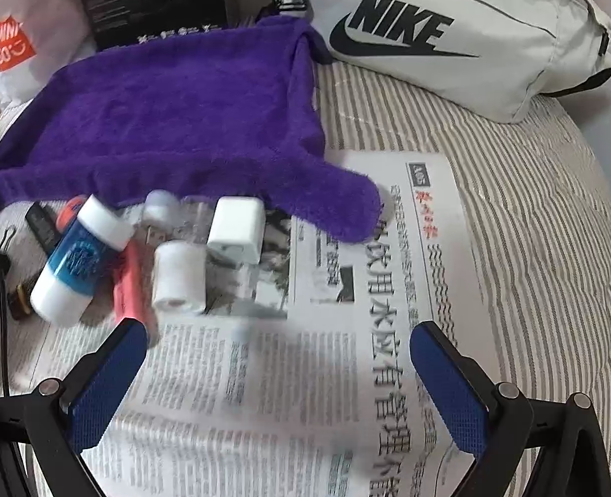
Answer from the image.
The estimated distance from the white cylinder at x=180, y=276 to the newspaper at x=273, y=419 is 85 mm.
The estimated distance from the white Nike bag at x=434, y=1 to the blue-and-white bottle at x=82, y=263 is 324 mm.
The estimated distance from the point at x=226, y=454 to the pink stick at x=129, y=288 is 105 mm.
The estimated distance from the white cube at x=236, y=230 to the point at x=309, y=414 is 101 mm.
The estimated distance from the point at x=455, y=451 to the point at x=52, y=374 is 237 mm.
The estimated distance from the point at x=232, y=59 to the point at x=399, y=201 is 237 mm.
